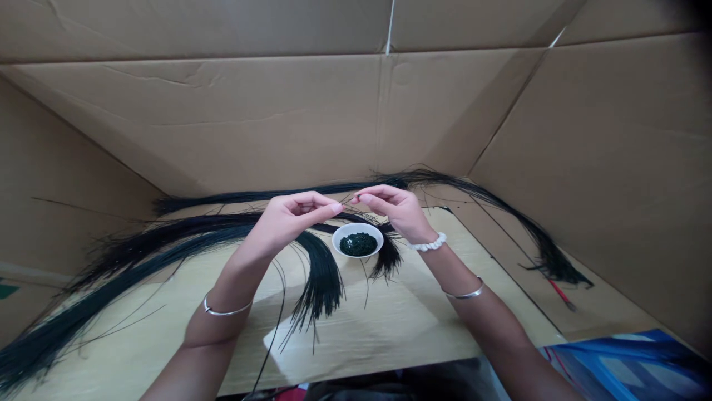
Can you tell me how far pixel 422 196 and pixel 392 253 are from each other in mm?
290

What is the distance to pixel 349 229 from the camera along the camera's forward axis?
1.474 feet

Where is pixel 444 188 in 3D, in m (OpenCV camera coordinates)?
(0.320, -0.063, 0.619)

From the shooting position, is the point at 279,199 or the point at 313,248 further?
the point at 313,248

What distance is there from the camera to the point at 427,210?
541 mm

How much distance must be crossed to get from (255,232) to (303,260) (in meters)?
0.261

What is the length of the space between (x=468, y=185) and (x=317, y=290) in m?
0.642

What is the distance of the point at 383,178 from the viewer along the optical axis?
630mm

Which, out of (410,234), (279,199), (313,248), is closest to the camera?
(279,199)

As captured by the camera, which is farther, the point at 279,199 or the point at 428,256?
the point at 428,256

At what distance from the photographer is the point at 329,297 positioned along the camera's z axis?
340mm

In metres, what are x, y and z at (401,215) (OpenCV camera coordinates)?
(0.062, 0.023, 0.231)

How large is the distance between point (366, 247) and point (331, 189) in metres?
0.331

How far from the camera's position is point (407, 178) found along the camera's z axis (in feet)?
2.020

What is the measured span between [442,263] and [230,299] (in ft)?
0.923

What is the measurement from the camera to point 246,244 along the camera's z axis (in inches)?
7.24

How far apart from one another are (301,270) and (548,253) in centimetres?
56.3

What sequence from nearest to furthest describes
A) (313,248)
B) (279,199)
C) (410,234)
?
1. (279,199)
2. (410,234)
3. (313,248)

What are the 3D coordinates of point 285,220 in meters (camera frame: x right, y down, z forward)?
(-0.073, 0.027, 0.184)

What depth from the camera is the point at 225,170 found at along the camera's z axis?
1.791 feet

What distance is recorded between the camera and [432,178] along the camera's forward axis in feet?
2.141

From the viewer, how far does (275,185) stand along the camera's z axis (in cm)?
61.9
